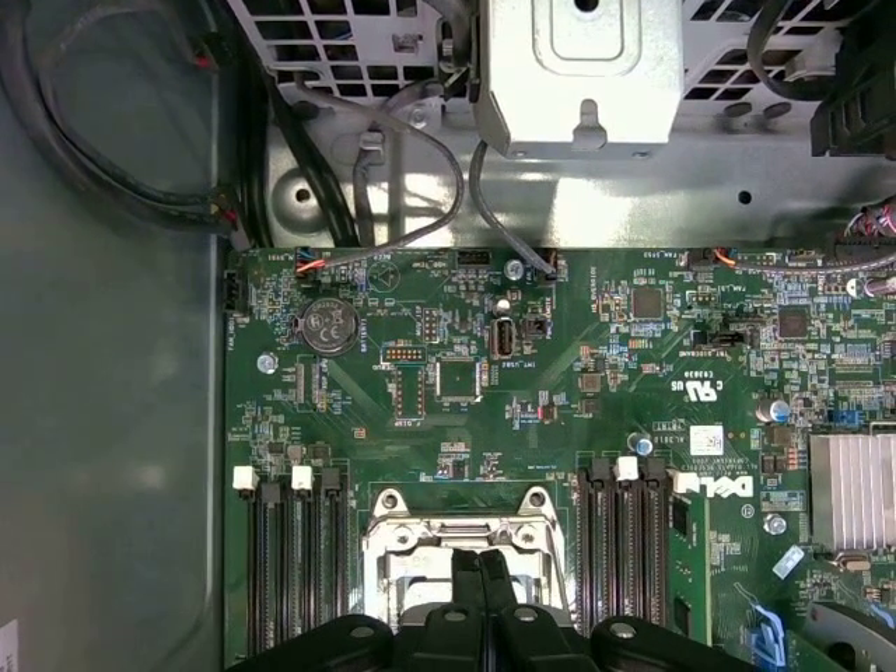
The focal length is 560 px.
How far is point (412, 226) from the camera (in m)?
0.230
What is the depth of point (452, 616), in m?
0.103
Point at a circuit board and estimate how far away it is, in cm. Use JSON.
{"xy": [458, 378], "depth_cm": 21.3}
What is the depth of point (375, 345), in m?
0.213
